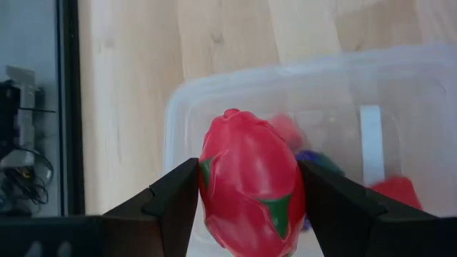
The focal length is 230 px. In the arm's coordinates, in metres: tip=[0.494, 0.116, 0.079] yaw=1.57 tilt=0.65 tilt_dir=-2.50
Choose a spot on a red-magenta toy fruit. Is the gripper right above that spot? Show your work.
Red-magenta toy fruit: at (249, 186)
Where the gripper would land: (251, 171)
Error right in the image: about 0.008 m
Error up in the image: about -0.005 m
Image right, in the arm's axes = (cos(yaw), sin(yaw)) = (cos(1.57), sin(1.57)) = (0.001, 1.000)
Image up, in the arm's axes = (-sin(yaw), cos(yaw)) = (-1.000, 0.001)
Move = error right * image right + error up * image up = 0.008 * (0.001, 1.000) + (-0.005) * (-1.000, 0.001) = (0.005, 0.008) m
New position = tip + move = (0.494, 0.116) + (0.005, 0.008) = (0.499, 0.124) m
Distance to move = sqrt(0.005^2 + 0.008^2) = 0.009 m
Lined up (within 0.02 m)? 0.009 < 0.02, so yes
